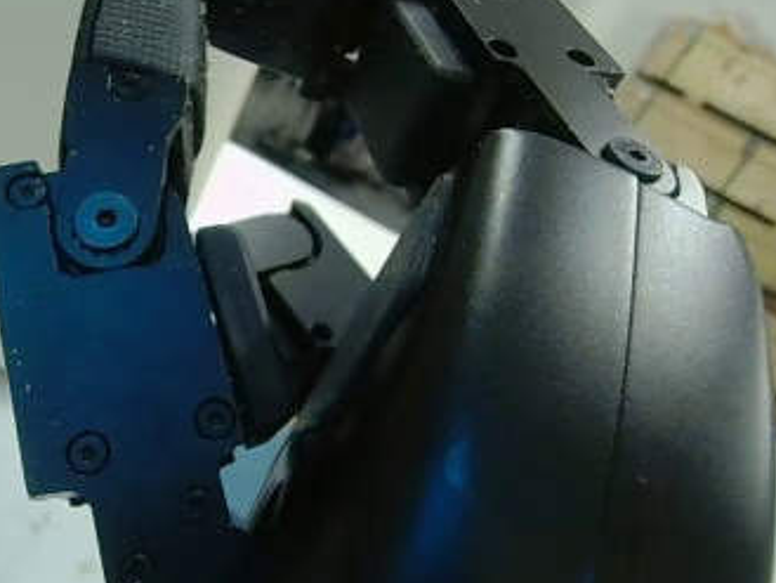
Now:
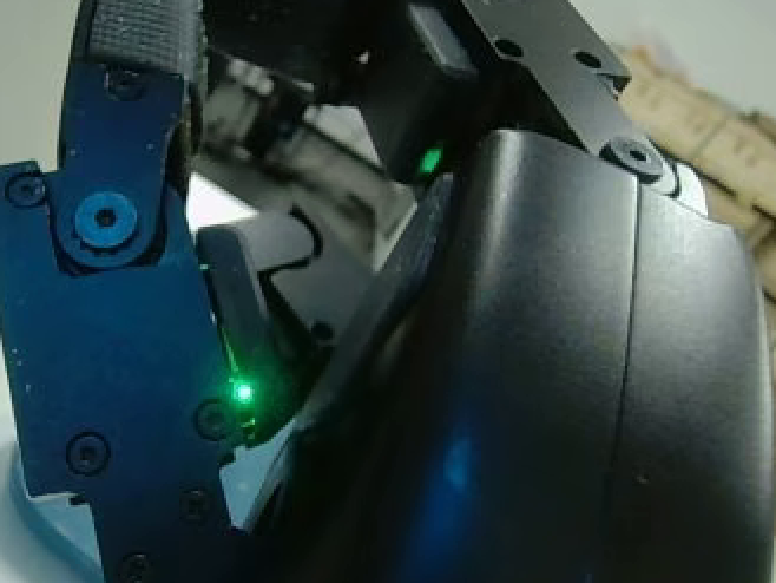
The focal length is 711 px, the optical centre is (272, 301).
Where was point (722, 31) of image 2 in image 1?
out of view
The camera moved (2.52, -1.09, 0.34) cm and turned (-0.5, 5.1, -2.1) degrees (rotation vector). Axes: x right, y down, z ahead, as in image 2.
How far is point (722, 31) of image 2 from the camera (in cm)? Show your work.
Same point in image 1: out of view, so can't triangulate
Estimated depth ≈ 254.5 cm
